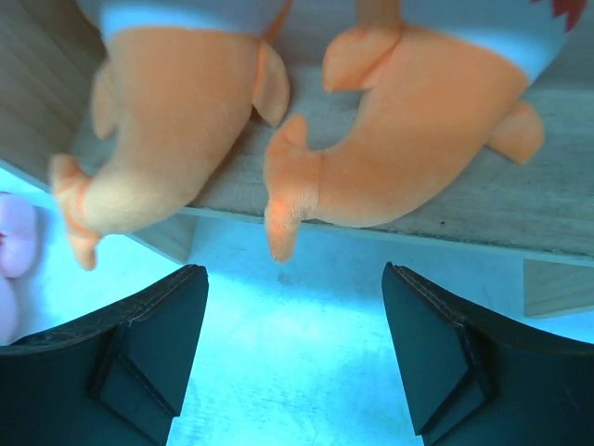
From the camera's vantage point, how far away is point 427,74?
15.2 cm

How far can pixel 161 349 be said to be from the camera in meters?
0.102

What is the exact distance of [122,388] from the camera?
7.9cm

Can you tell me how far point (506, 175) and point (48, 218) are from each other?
1.683 feet

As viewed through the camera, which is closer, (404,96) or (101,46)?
(404,96)

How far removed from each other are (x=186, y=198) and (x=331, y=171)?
8.2cm

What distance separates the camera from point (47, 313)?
427 millimetres

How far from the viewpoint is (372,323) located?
15.13 inches

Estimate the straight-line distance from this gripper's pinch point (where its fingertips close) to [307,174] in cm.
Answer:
3.9

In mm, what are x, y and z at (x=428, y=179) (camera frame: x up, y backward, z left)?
(19, -165, -60)

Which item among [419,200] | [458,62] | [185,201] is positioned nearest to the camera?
[458,62]

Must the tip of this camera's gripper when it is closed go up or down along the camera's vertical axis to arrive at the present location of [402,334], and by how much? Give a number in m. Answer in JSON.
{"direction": "down", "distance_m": 0.021}

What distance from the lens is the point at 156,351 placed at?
9.7 cm

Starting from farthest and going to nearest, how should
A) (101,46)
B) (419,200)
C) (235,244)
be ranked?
1. (235,244)
2. (101,46)
3. (419,200)

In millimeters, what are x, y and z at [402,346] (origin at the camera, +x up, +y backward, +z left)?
(-43, -127, -37)

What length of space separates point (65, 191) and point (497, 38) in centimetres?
21.9

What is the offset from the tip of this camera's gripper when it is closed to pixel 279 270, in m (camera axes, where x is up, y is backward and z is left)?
(-0.037, -0.265, 0.014)

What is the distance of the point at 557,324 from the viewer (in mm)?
364

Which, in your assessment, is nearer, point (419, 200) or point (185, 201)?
point (419, 200)

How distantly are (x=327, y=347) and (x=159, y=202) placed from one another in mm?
264

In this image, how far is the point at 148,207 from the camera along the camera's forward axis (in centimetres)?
18.2

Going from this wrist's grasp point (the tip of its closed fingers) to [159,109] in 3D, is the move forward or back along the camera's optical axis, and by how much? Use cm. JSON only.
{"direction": "forward", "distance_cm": 1.9}

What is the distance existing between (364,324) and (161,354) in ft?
1.026

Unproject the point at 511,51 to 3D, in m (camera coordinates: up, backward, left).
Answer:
(0.070, -0.148, -0.089)

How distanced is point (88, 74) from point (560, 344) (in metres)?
0.281

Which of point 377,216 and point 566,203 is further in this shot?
point 566,203

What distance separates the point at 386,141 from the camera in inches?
6.11
